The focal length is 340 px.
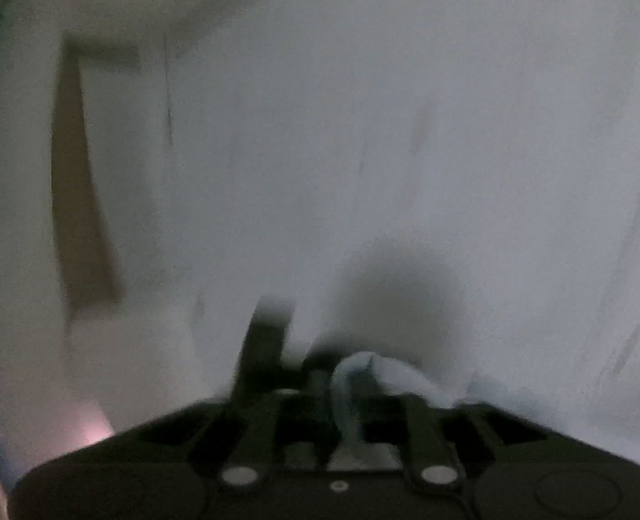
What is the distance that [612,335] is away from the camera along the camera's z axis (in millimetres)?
388

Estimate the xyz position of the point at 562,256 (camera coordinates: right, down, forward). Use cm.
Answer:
(40.0, -1.7, 45.8)

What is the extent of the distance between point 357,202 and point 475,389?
423 millimetres

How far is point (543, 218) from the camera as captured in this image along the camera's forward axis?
0.475 m

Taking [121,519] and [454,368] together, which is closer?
[121,519]

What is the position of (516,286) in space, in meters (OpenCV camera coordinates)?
(0.333, 0.038, 0.507)

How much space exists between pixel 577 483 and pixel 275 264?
0.766 m

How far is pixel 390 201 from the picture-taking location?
637 mm

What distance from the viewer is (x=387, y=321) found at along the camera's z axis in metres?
0.637

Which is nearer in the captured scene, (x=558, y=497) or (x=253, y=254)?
(x=558, y=497)

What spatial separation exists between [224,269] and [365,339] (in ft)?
1.421

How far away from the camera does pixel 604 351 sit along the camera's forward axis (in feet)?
1.288

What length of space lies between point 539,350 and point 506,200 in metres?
0.262

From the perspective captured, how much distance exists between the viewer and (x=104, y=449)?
0.055 metres

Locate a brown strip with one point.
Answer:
(80, 183)

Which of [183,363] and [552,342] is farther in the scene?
[183,363]

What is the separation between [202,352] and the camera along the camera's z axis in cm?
92.8

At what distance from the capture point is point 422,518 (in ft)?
0.133
